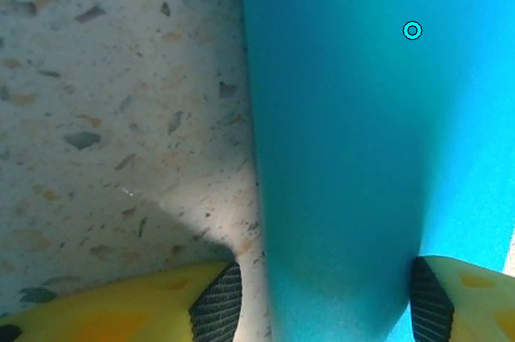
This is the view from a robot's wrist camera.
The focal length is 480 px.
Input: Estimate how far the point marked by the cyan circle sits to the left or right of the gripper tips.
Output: Right by 1.4 cm.
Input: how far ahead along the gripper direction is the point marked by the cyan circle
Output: Roughly 0.5 cm.
